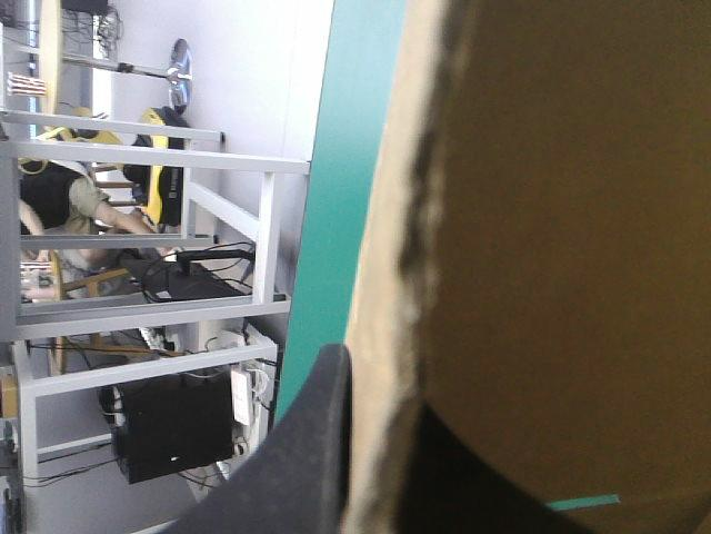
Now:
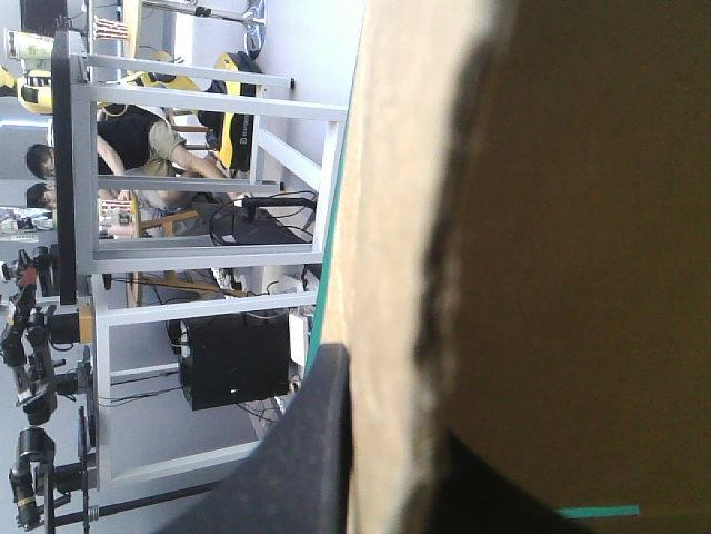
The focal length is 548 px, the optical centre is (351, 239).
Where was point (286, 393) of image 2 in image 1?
[230, 456]
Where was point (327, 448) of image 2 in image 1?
on the gripper
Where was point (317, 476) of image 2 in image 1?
on the gripper
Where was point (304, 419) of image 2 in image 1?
on the gripper
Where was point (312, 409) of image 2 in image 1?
on the gripper
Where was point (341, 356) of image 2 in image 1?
on the gripper
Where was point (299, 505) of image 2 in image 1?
on the gripper
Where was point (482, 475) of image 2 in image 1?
on the gripper
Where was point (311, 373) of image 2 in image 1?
on the gripper
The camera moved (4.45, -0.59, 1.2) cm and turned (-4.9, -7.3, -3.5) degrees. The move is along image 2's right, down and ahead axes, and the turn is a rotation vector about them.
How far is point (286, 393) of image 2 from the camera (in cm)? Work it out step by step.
Match in image 1: (230, 456)
Lens distortion: small
Without the rotation = (230, 456) rotated by (4.9, 7.3, 3.5) degrees = (293, 394)
Shift in x = 293 − 286 = 7 px, too small to triangulate
Depth by eye ≈ 294.5 cm
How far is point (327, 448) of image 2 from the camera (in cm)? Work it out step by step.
Match in image 1: it moves with the camera, so can't triangulate
Depth by eye ≈ 7.7 cm
